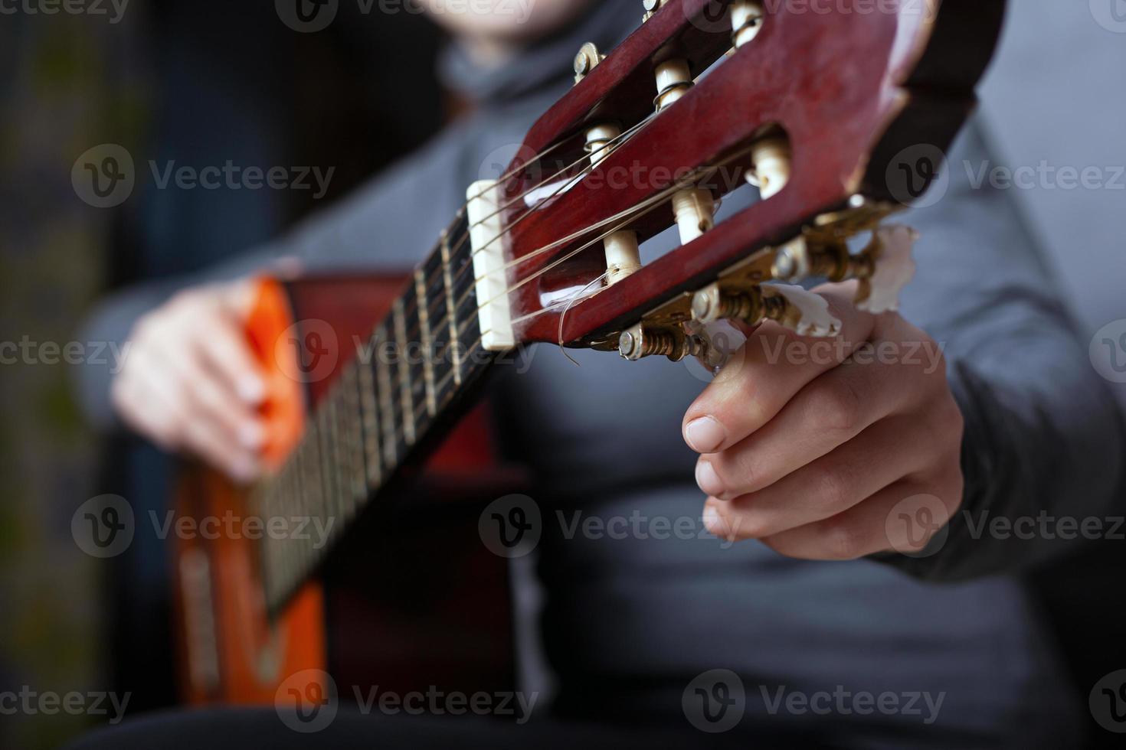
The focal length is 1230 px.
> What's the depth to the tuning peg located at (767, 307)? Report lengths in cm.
approx. 34.9 cm
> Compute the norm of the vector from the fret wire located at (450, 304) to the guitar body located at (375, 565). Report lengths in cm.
approx. 23.9 cm
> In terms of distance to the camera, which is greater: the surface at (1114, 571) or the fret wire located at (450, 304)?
the surface at (1114, 571)
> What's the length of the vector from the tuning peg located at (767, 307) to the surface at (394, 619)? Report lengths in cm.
approx. 37.5 cm
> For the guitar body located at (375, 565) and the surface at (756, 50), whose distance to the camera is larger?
the guitar body located at (375, 565)
